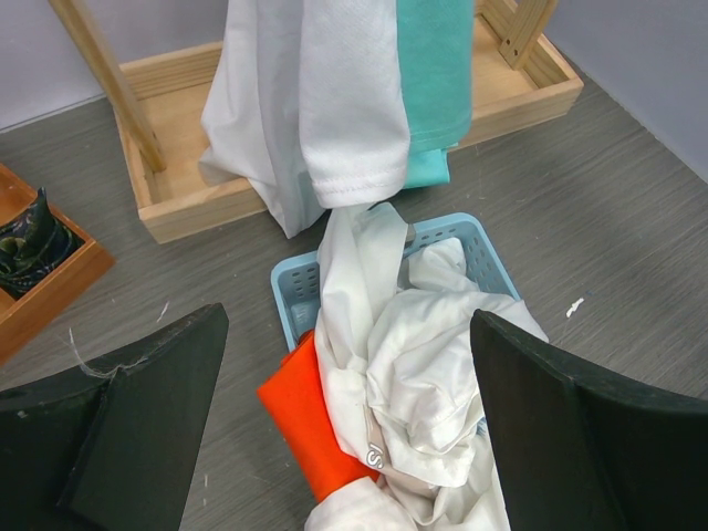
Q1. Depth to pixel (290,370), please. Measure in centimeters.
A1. 33 cm.

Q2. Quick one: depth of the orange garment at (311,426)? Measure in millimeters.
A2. 316 mm.

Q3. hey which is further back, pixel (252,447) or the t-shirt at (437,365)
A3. Pixel (252,447).

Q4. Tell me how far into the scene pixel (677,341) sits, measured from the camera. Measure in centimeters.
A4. 47 cm.

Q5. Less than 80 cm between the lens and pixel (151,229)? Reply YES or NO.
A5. YES.

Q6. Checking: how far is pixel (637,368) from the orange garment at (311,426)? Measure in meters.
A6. 0.36 m.

